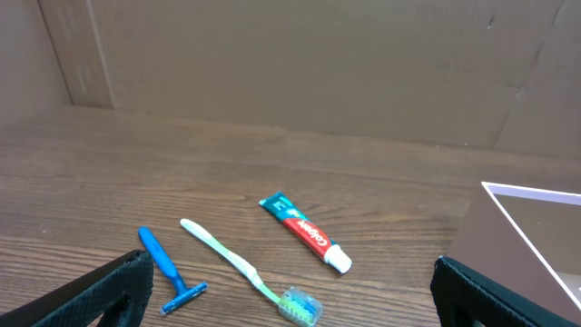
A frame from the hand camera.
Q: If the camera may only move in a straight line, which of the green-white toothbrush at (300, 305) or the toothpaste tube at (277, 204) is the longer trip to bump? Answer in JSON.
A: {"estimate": "the toothpaste tube"}
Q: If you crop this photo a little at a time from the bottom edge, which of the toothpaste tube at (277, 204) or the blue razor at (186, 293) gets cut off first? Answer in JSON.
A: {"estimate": "the blue razor"}
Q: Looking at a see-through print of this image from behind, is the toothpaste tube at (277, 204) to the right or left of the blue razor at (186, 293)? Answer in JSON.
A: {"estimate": "left"}
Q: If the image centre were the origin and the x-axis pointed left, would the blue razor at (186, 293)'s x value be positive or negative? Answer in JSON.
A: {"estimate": "positive"}
